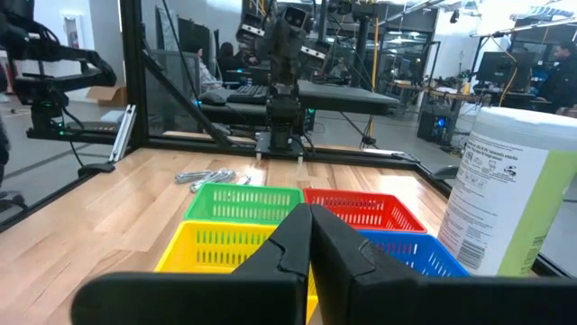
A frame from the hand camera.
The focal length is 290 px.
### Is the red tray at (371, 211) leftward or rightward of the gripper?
Hmm, right.

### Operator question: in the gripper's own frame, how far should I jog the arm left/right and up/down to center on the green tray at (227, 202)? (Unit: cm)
It's 10.2 centimeters left and 15.8 centimeters down in the gripper's frame.

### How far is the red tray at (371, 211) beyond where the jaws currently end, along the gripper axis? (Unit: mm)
318 millimeters from the fingertips.

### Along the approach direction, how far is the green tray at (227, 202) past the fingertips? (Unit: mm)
Approx. 306 millimeters.

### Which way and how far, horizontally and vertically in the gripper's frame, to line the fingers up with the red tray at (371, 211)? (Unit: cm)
The sideways and vertical offset from the gripper's axis to the red tray at (371, 211) is 12.7 centimeters right and 18.0 centimeters down.

